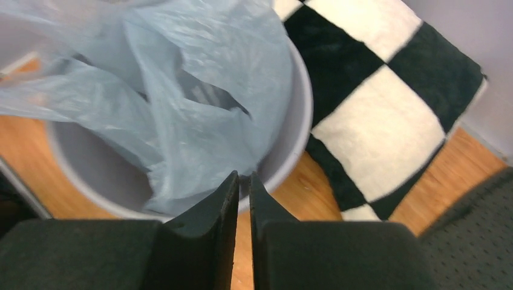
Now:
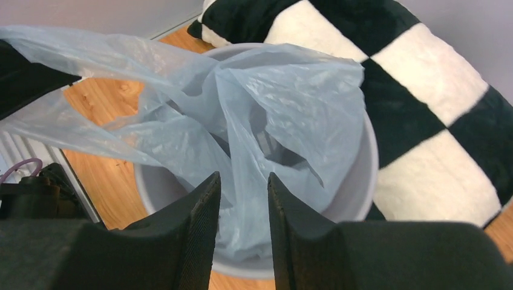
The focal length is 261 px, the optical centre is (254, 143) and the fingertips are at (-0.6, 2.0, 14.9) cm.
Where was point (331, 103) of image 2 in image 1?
[246, 28]
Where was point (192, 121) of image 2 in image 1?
[106, 74]
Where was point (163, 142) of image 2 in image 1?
[69, 96]
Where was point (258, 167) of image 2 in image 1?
[177, 107]
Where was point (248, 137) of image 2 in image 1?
[166, 81]
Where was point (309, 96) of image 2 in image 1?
[219, 23]
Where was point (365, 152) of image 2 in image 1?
[298, 89]
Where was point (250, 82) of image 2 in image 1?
[156, 18]
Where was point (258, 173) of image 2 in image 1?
[178, 114]
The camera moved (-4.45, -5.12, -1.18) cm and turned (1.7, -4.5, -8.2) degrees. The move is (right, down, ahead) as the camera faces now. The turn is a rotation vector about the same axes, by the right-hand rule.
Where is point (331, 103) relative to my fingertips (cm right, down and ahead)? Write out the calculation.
Match in image 1: (246, 28)
Lens distortion: small
Corrected for the turn = (246, 28) rotated by (-1.7, 4.5, 8.2) degrees = (282, 38)
Disparity in y = 38 - 103 = -65 px
Pixels from centre = 38 - 143 = -105 px
Depth = (focal length * move down - pixels from centre * move ahead) / disparity = (261 * (-5.12) - (-105) * (-1.18)) / (-65) = (-1336.32 - 123.9) / (-65) = -1460.22 / (-65) = 22.5 cm
Right of the camera = (x - centre x) * depth / focal length = (331 - 254) * 22.5 / 261 = 6.6 cm
Down from the camera = (y - centre y) * depth / focal length = (103 - 143) * 22.5 / 261 = -3.4 cm
Offset = (right, down, depth) - fingertips = (6.6, -3.4, 22.5) - (-0.6, 2.0, 14.9) = (7.2, -5.4, 7.6) cm
Between the fingers? no
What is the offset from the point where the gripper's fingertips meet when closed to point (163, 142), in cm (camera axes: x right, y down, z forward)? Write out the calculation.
Match in image 1: (69, 96)
Lens distortion: small
Corrected for the turn = (69, 96) rotated by (-1.7, 4.5, 8.2) degrees = (107, 83)
Disparity in y = 83 - 142 = -59 px
Pixels from centre = 83 - 143 = -60 px
Depth = (focal length * move down - pixels from centre * move ahead) / disparity = (261 * (-5.12) - (-60) * (-1.18)) / (-59) = (-1336.32 - 70.8) / (-59) = -1407.12 / (-59) = 23.8 cm
Right of the camera = (x - centre x) * depth / focal length = (163 - 254) * 23.8 / 261 = -8.3 cm
Down from the camera = (y - centre y) * depth / focal length = (142 - 143) * 23.8 / 261 = -0.1 cm
Offset = (right, down, depth) - fingertips = (-8.3, -0.1, 23.8) - (-0.6, 2.0, 14.9) = (-7.7, -2.1, 8.9) cm
Between the fingers? no
